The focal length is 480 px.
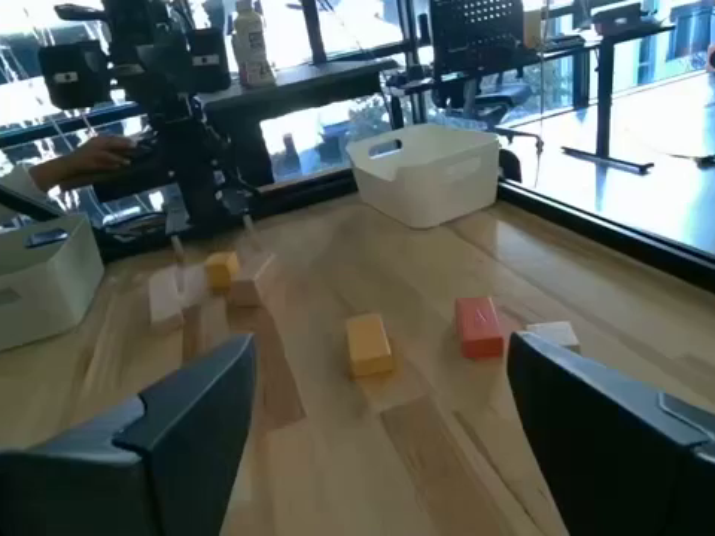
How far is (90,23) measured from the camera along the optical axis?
0.535m

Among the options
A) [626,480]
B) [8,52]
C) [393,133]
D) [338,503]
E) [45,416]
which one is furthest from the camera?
[8,52]

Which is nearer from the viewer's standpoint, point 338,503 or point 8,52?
point 338,503

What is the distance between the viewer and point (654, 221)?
233.6 cm

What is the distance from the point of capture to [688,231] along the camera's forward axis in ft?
7.165

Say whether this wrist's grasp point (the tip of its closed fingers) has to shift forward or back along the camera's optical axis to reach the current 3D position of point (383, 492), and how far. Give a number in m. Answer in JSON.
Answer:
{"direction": "forward", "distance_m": 0.157}

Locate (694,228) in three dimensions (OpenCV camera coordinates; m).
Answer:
(1.509, -0.177, 2.198)

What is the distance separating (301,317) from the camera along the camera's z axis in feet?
1.474

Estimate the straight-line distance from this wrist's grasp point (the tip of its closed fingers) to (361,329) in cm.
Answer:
28.1

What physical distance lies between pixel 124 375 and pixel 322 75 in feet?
2.881

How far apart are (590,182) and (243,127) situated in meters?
2.563

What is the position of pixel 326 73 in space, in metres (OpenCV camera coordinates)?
(-0.071, -0.449, 1.113)

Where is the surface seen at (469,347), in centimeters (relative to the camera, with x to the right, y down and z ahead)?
(8.1, 5.8, 35.3)

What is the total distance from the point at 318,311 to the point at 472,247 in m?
0.182

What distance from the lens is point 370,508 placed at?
258 millimetres

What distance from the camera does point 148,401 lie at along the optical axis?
71mm

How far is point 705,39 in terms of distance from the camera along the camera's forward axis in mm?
4325

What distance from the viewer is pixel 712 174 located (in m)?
2.680

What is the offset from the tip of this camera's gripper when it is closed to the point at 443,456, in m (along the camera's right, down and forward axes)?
(0.043, 0.091, 0.172)

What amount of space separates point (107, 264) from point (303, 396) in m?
0.461

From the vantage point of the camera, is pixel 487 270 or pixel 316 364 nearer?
pixel 316 364

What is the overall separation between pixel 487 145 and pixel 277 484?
1.458 feet

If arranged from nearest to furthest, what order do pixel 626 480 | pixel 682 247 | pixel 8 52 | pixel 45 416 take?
pixel 626 480 → pixel 45 416 → pixel 682 247 → pixel 8 52

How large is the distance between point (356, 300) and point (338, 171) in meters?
0.394

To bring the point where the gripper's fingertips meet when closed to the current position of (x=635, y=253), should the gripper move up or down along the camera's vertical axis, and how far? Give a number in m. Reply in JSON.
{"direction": "up", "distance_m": 0.031}

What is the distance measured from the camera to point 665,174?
2.819 metres

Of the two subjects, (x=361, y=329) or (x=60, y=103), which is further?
(x=60, y=103)
